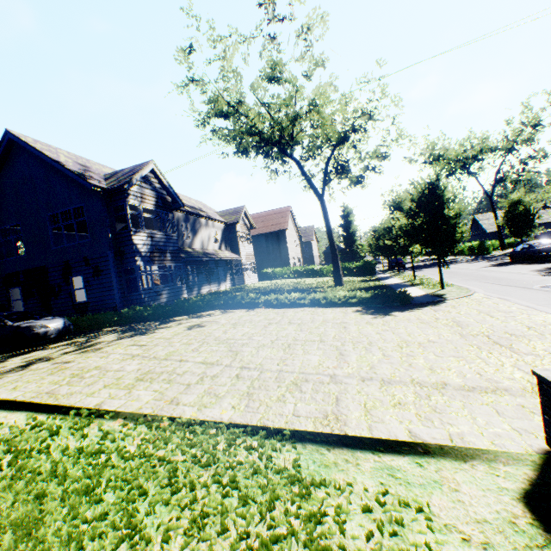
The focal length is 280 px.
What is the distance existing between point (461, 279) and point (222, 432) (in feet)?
65.5

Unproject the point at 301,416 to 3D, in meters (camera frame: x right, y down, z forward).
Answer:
(0.39, 2.10, 4.12)

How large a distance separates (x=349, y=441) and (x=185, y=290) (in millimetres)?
16952

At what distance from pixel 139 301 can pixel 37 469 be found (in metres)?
12.7

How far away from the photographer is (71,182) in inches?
603

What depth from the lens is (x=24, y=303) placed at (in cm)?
1683

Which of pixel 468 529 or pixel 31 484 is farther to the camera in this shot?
pixel 31 484

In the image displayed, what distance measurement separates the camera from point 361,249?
5928 centimetres

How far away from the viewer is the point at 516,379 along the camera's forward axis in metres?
4.85

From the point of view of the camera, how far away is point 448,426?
3656 millimetres

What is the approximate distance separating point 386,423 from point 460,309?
27.5ft

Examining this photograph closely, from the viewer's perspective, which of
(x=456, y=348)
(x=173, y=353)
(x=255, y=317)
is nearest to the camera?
(x=456, y=348)

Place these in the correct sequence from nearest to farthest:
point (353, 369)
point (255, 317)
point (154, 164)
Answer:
point (353, 369) → point (255, 317) → point (154, 164)

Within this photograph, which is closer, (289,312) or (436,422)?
(436,422)

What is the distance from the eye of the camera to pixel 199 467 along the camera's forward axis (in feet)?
10.9

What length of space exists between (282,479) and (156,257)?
15.8m

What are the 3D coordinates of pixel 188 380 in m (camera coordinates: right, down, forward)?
(-1.79, 2.17, 5.71)

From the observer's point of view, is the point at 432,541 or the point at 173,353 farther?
the point at 173,353

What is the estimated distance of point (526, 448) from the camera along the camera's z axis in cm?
316

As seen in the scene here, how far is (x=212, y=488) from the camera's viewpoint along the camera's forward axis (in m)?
3.07

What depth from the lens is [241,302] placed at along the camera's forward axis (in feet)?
48.3

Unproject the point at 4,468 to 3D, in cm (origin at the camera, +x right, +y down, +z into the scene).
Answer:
(-354, 253, 360)

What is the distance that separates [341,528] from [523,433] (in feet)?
8.77
